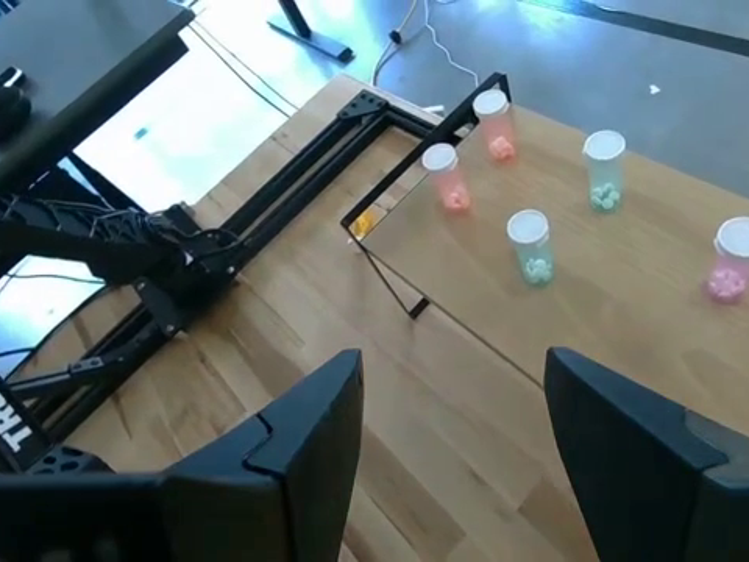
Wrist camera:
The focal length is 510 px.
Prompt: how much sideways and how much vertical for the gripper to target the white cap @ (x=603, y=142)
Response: It needs 0.117 m to the right and 0.023 m up.

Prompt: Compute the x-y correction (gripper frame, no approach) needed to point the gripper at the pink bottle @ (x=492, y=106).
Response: In the gripper frame, pointing the fingers straight at the pink bottle @ (x=492, y=106) calls for a shift of 0.050 m to the right and 0.044 m up.

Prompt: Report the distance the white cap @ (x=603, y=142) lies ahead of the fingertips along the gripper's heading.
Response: The white cap @ (x=603, y=142) is 0.259 m ahead.

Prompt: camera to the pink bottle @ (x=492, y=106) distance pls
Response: It's roughly 0.397 m from the lens.

